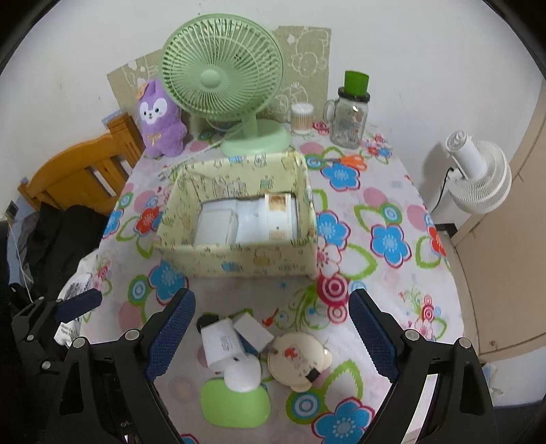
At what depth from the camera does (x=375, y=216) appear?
347mm

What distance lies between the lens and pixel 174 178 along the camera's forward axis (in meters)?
0.441

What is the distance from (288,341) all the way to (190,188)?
27.7 centimetres

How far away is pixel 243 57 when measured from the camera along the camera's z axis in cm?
22.0

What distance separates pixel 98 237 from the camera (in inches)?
26.47

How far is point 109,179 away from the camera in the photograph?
0.604m

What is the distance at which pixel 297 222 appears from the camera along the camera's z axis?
0.328 m

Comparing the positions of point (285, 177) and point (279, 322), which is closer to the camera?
point (279, 322)

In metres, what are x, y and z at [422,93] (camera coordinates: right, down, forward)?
(0.463, -0.428, 0.405)

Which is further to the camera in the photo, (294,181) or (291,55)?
(291,55)

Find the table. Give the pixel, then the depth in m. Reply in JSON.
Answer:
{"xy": [410, 272], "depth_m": 0.284}

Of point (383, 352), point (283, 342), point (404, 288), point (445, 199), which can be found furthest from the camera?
point (445, 199)

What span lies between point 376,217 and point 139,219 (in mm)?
475

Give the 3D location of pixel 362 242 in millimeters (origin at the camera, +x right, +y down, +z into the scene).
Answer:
(150, 14, 321)

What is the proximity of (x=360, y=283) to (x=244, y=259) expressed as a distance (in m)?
0.174

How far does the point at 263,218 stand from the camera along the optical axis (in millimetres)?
351

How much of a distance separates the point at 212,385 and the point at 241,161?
0.323 metres

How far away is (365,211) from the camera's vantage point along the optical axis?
353 millimetres
